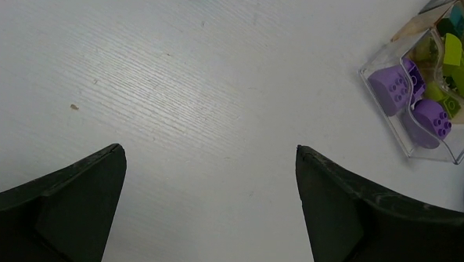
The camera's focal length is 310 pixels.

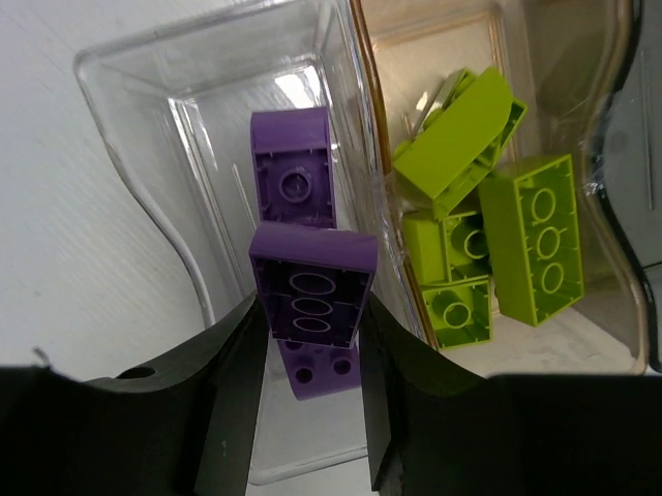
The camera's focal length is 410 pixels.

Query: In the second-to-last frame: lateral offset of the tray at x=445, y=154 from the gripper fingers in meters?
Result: 0.291 m to the right, approximately.
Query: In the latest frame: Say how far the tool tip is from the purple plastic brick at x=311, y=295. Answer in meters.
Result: The fingertips are 0.031 m from the purple plastic brick at x=311, y=295.
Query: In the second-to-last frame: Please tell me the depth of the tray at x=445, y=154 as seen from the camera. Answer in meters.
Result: I'd say 0.387 m.
